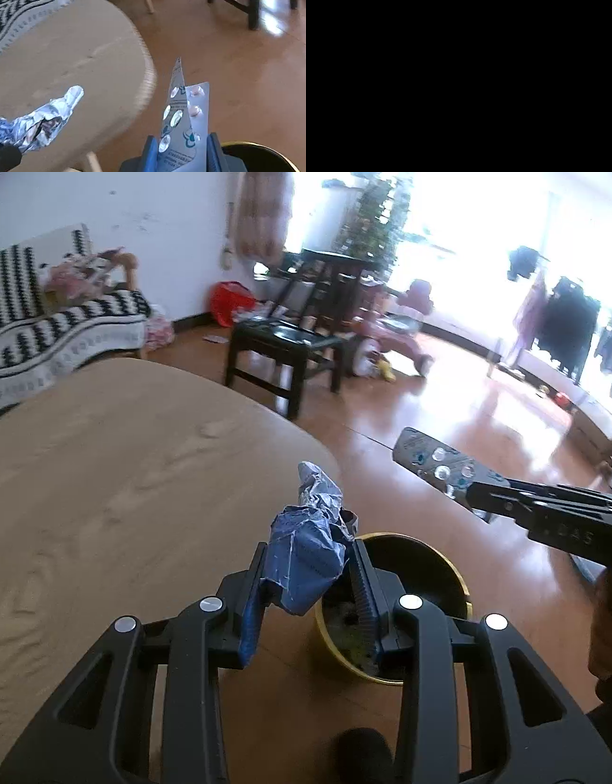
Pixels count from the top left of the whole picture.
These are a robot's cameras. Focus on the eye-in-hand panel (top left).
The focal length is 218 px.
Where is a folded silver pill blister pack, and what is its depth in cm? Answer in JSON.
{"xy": [183, 139], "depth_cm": 11.3}
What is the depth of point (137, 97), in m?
0.240
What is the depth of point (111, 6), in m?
0.429
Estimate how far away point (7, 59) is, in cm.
43.8
